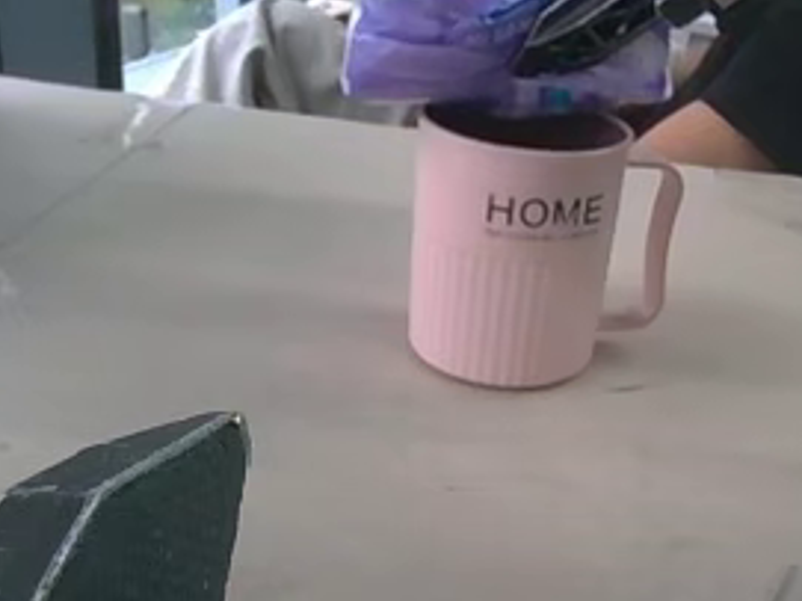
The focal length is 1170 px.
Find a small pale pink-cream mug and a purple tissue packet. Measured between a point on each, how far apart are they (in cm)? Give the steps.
Small pale pink-cream mug: pixel (522, 196), depth ≈ 39.8 cm
Purple tissue packet: pixel (442, 22), depth ≈ 38.4 cm
Offset across the image ≈ 6.1 cm
Depth offset = 39.8 − 38.4 = 1.4 cm
Distance = √(offset across the image² + depth offset²) = √(6.1² + 1.4²) = 6.3 cm
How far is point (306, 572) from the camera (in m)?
0.33
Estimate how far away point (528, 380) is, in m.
0.44
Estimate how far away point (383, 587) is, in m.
0.33
